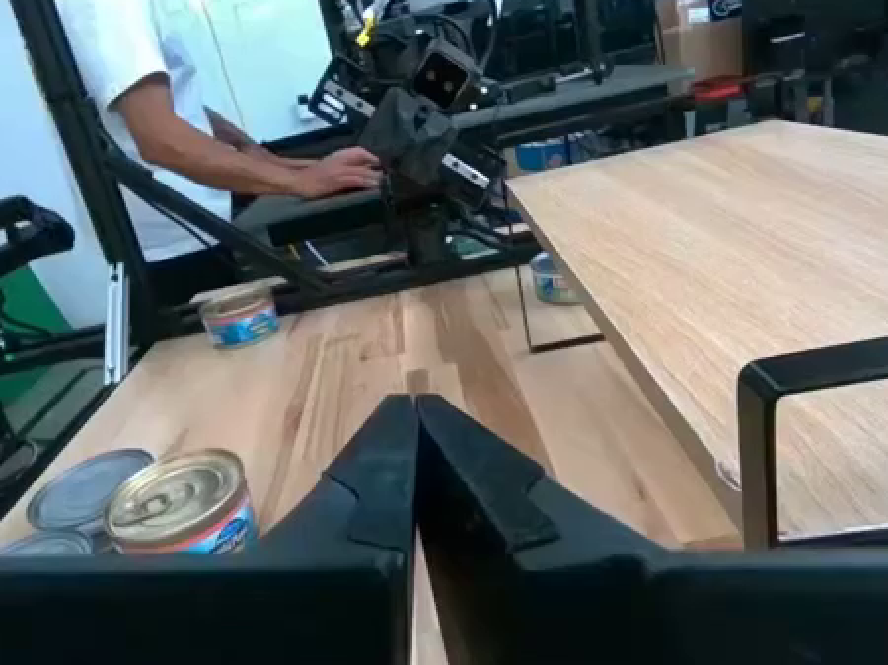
**The can near (178, 514): nearer than 700 millimeters to the end effector's fingertips? True or false?**
true

